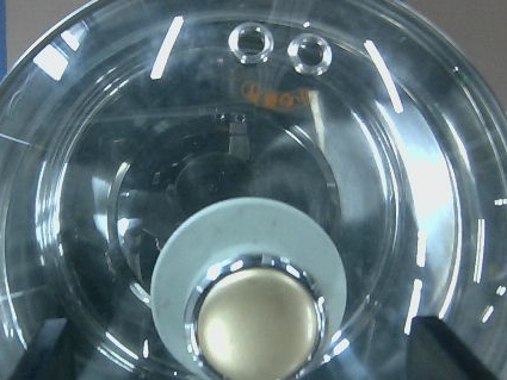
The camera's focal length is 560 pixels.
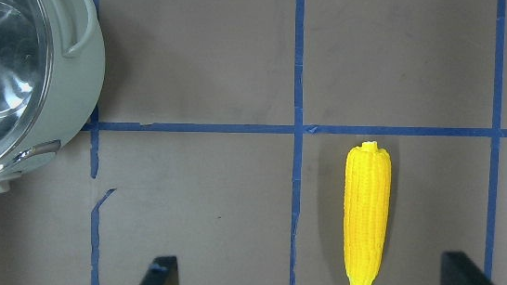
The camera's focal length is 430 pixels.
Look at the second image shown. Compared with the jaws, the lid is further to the left in the image.
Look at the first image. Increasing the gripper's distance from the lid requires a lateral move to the left.
